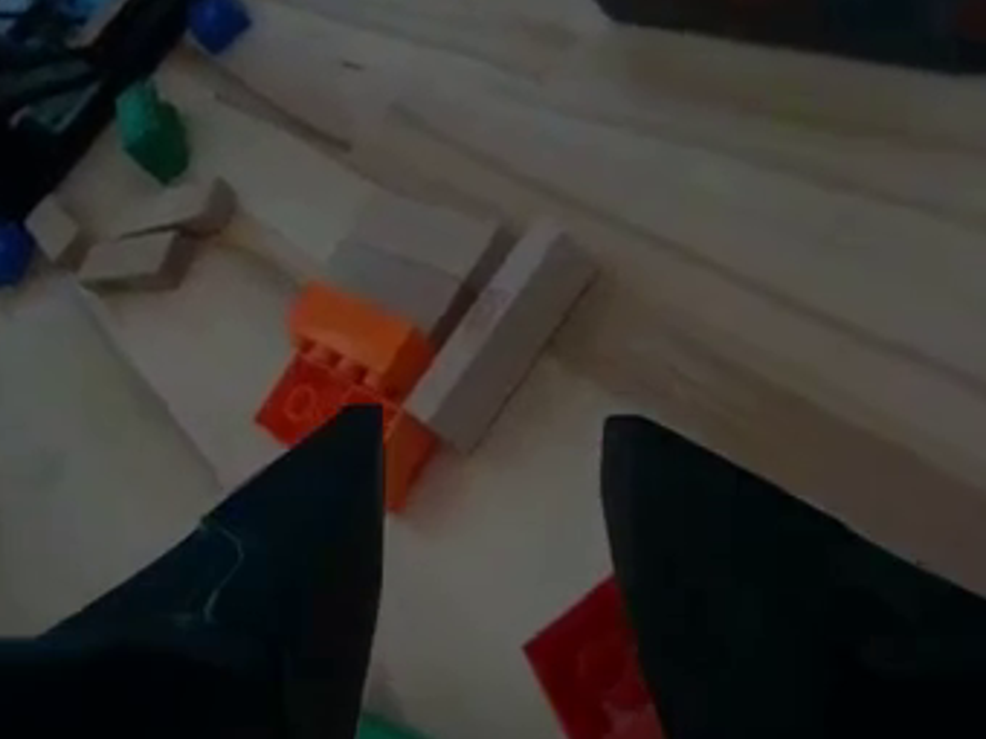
Query: To pick up the tan wooden block at x=537, y=285, how wide is it across? I need it in centimeters.
Result: 2.6
Query: Length of the tan wooden block at x=537, y=285 (longest side)? I need it in centimeters.
Result: 7.5
Query: Depth estimate for the tan wooden block at x=537, y=285, please. I need it in centimeters.
Result: 30.3
